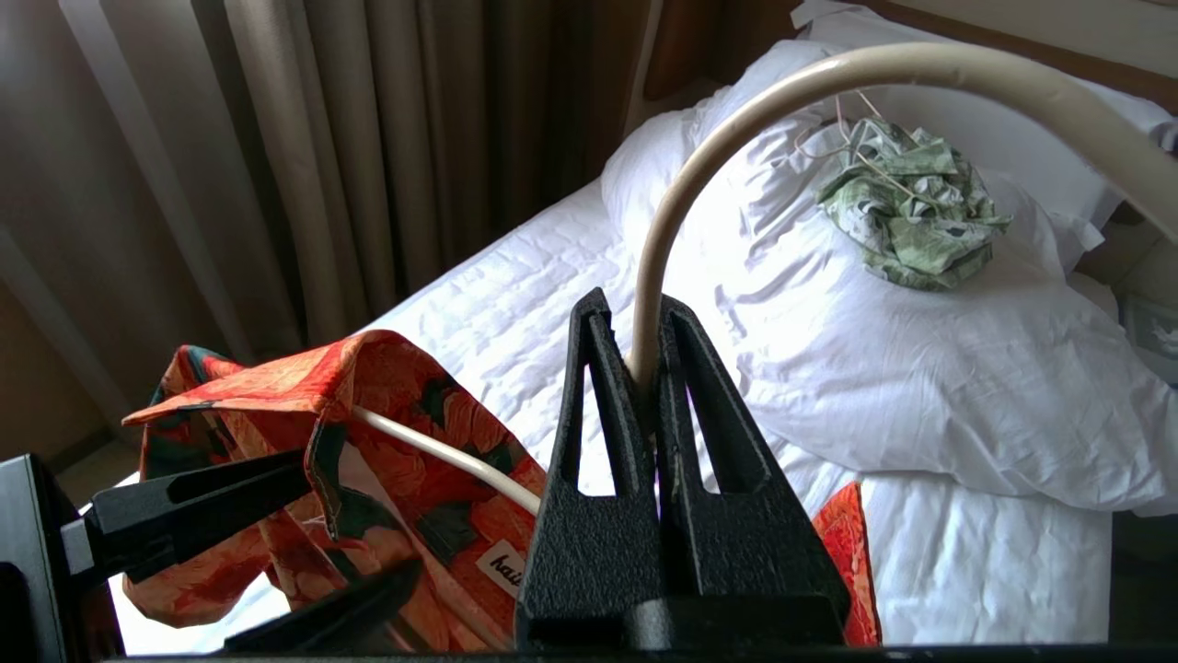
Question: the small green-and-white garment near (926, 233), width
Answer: 23.9 centimetres

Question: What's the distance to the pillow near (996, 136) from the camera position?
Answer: 118.4 centimetres

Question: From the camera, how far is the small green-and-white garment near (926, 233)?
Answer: 82.7 centimetres

